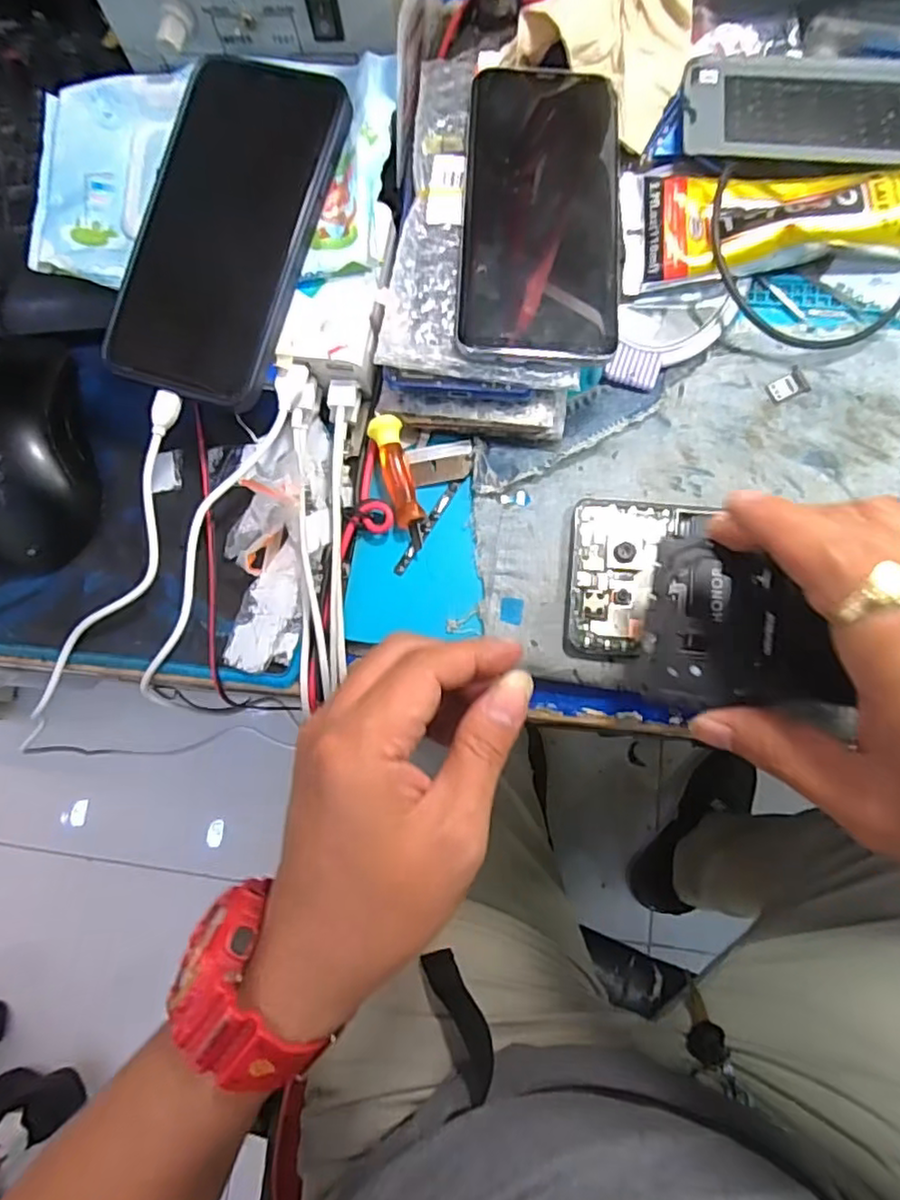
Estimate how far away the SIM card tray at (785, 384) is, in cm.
30.7
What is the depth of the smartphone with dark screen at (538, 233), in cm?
29.7
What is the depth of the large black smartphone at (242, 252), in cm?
30.0
